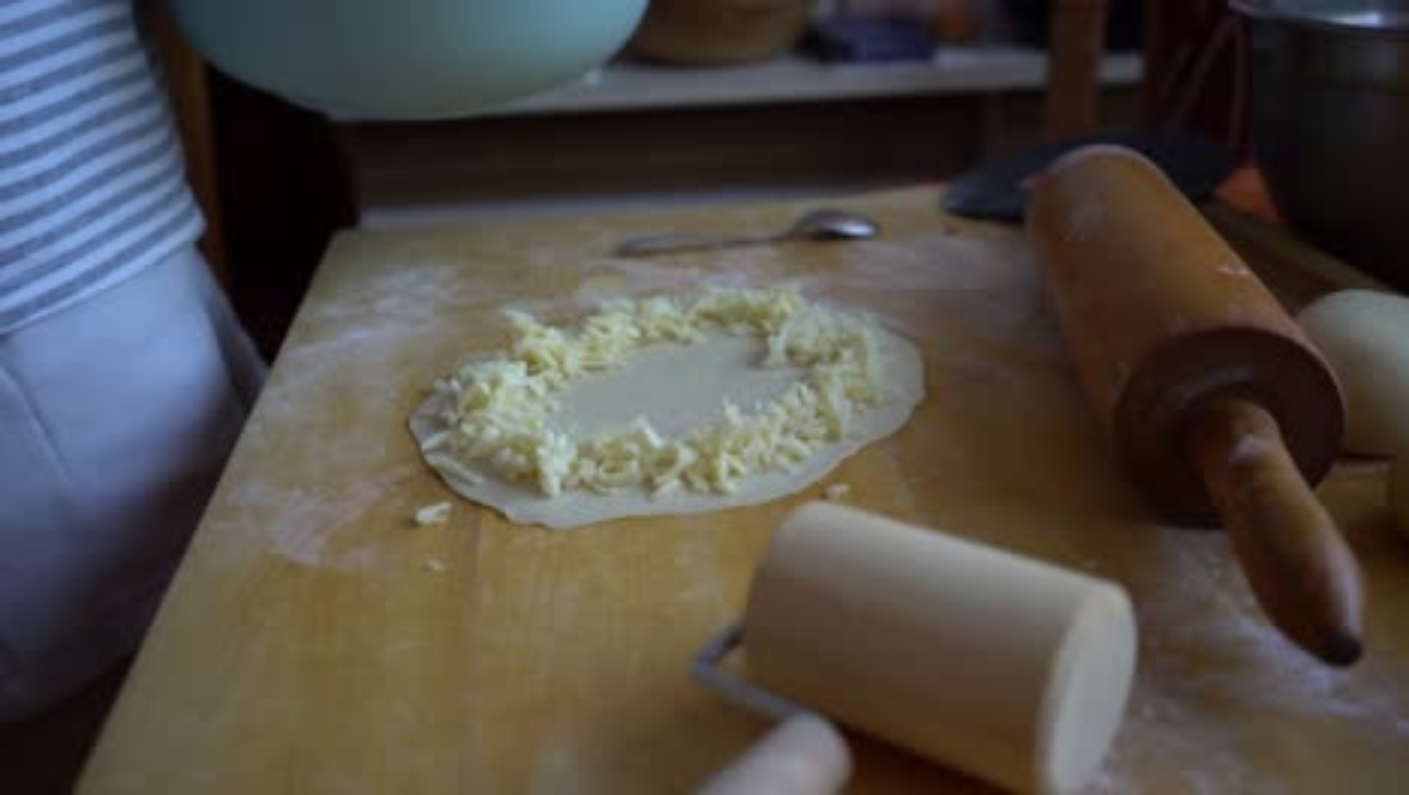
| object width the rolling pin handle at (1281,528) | 0.030 m |
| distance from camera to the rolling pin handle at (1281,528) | 0.575 m |
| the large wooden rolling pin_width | 0.074 m |
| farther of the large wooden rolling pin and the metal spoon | The metal spoon |
